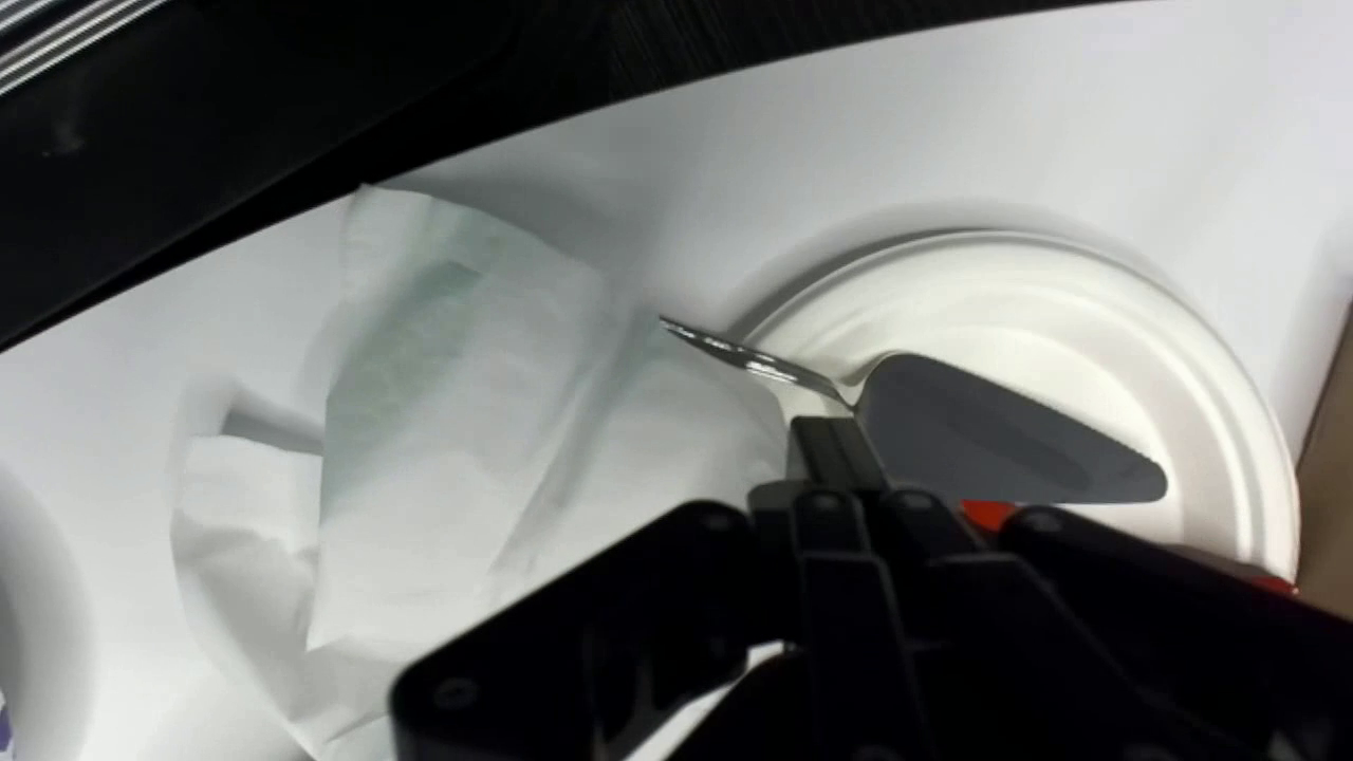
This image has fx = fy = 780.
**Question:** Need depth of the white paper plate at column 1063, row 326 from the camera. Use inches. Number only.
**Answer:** 10.3

